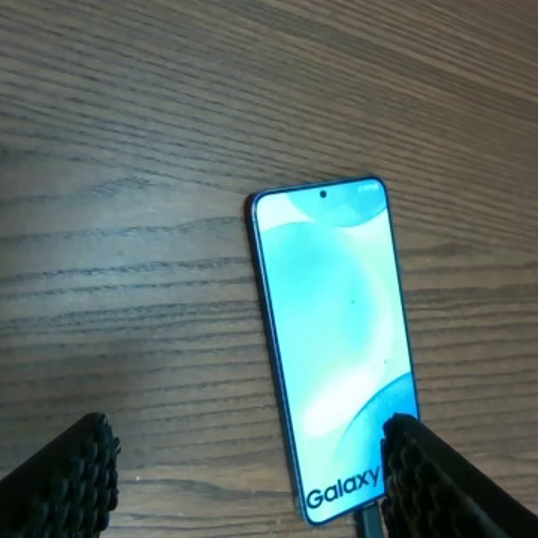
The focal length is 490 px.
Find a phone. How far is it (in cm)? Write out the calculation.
Location: (319, 224)
Edges: (313, 184), (364, 505)
Apparent span = sqrt((364 - 313)^2 + (505 - 184)^2) = 325 px
Real span: about 15.9 cm
Distance = focal length * real span / apparent span = 490 * 15.9 / 325 = 24.0 cm
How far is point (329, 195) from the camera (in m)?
0.23
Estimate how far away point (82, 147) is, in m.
0.20
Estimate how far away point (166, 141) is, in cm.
20.9
